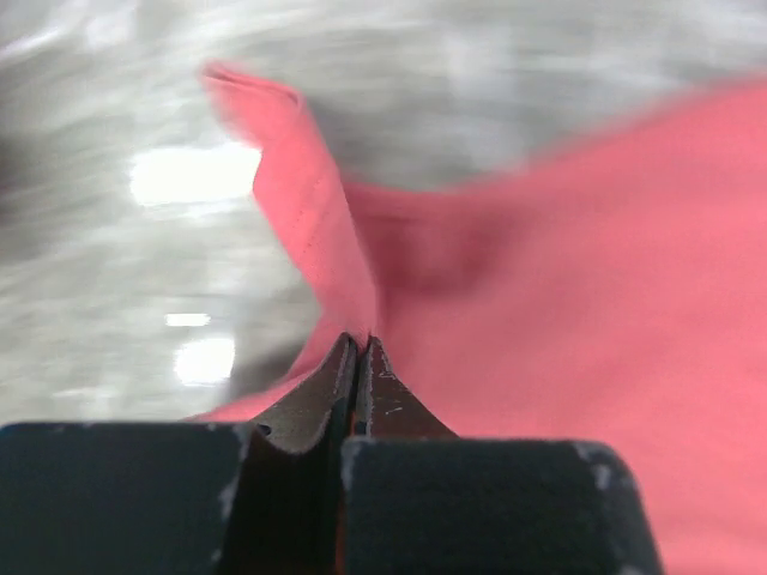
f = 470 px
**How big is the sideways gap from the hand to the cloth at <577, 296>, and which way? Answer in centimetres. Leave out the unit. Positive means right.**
+9.1

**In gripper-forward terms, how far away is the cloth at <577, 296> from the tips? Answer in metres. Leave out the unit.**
0.049

